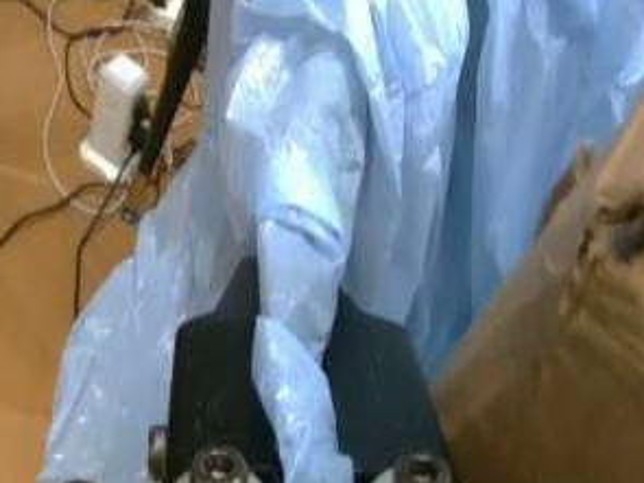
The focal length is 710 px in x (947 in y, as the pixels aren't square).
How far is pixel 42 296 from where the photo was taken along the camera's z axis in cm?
106.1

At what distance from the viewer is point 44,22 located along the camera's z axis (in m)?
1.45

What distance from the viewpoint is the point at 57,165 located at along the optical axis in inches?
48.71

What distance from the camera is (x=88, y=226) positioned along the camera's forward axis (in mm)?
1186

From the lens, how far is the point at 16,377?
0.96m
